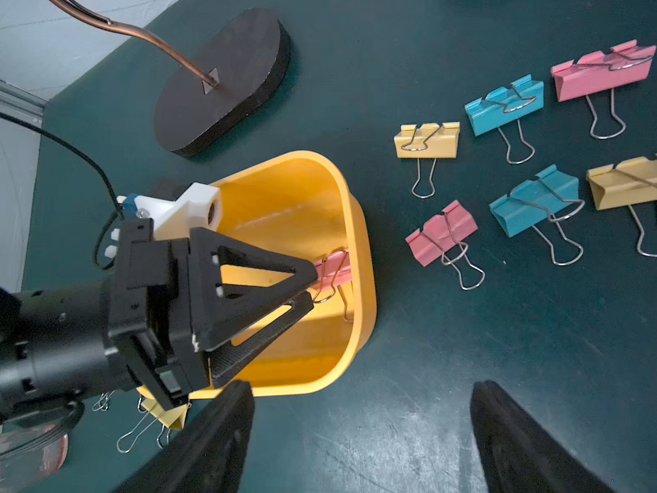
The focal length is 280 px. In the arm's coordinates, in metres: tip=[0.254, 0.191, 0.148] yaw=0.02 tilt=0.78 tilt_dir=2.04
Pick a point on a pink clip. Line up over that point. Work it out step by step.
Pink clip: pixel (601, 74)
Going straight down, the gripper lands at: (424, 348)
Gap right in the image ≈ 0.137 m
Gap up in the image ≈ 0.183 m
Image right, in the arm's axes = (cos(yaw), sin(yaw)) = (cos(0.02), sin(0.02)) = (1.000, 0.020)
Image up, in the arm's axes = (-sin(yaw), cos(yaw)) = (-0.020, 1.000)
Move = gap right × image right + gap up × image up = 0.137 × (1.000, 0.020) + 0.183 × (-0.020, 1.000) = (0.133, 0.186) m
Target = tip + move = (0.254, 0.191) + (0.133, 0.186) = (0.387, 0.377) m
Distance to move = √(0.133² + 0.186²) = 0.229 m
Lined up to begin with (within 0.02 m)? 0.229 ≥ 0.02, so no
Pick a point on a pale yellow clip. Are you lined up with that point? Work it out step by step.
Pale yellow clip: pixel (427, 139)
Going straight down, the gripper lands at: (424, 348)
Gap right in the image ≈ 0.015 m
Gap up in the image ≈ 0.152 m
Image right, in the arm's axes = (cos(yaw), sin(yaw)) = (cos(0.02), sin(0.02)) = (1.000, 0.020)
Image up, in the arm's axes = (-sin(yaw), cos(yaw)) = (-0.020, 1.000)
Move = gap right × image right + gap up × image up = 0.015 × (1.000, 0.020) + 0.152 × (-0.020, 1.000) = (0.012, 0.152) m
Target = tip + move = (0.254, 0.191) + (0.012, 0.152) = (0.266, 0.343) m
Distance to move = √(0.012² + 0.152²) = 0.152 m
Lined up (within 0.02 m)? 0.152 ≥ 0.02, so no
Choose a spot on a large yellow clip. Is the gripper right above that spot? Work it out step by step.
Large yellow clip: pixel (648, 179)
Going straight down, the gripper lands at: (424, 348)
Gap right in the image ≈ 0.145 m
Gap up in the image ≈ 0.103 m
Image right, in the arm's axes = (cos(yaw), sin(yaw)) = (cos(0.02), sin(0.02)) = (1.000, 0.020)
Image up, in the arm's axes = (-sin(yaw), cos(yaw)) = (-0.020, 1.000)
Move = gap right × image right + gap up × image up = 0.145 × (1.000, 0.020) + 0.103 × (-0.020, 1.000) = (0.143, 0.106) m
Target = tip + move = (0.254, 0.191) + (0.143, 0.106) = (0.397, 0.297) m
Distance to move = √(0.143² + 0.106²) = 0.178 m
Lined up (within 0.02 m)? 0.178 ≥ 0.02, so no
